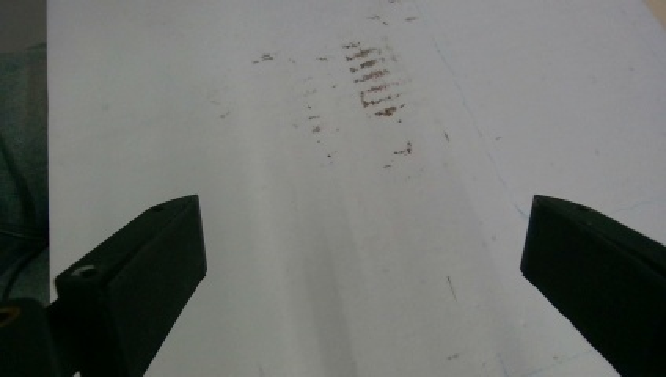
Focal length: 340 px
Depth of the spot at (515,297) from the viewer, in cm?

21.5 centimetres.

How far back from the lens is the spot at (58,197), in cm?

22.4 centimetres.

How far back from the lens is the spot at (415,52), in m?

0.275 metres.

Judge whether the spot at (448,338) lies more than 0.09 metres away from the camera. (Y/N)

Y.

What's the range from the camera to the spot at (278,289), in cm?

21.1 centimetres.

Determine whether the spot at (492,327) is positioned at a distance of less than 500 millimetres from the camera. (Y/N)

Y.

